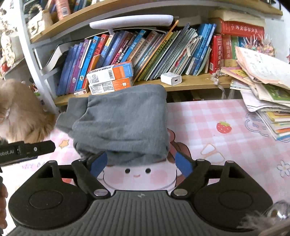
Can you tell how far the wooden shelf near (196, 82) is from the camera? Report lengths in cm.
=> Roughly 38.7cm.
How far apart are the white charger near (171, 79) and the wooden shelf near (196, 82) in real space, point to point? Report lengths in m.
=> Roughly 0.086m.
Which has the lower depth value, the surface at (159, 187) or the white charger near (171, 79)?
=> The surface at (159, 187).
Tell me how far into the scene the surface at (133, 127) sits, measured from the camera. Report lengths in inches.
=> Roughly 8.9in.
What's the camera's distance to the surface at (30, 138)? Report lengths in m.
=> Roughly 0.346m.
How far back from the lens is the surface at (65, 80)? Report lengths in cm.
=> Roughly 48.6cm.
